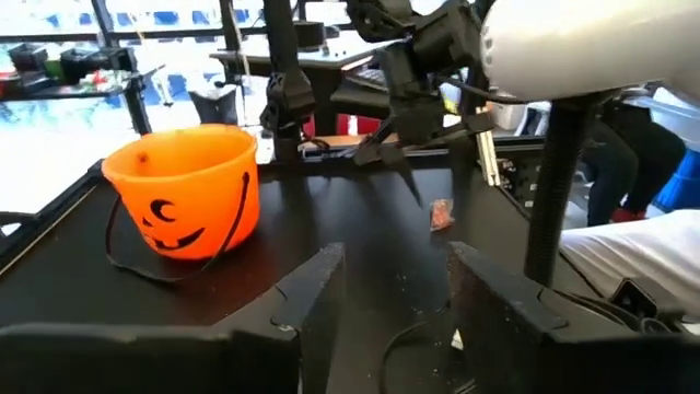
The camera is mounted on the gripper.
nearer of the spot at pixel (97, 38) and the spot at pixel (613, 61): The spot at pixel (613, 61).
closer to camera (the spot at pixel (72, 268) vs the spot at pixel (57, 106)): The spot at pixel (72, 268).
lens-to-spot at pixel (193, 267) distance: 0.45 meters.
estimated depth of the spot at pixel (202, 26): 3.02 meters.
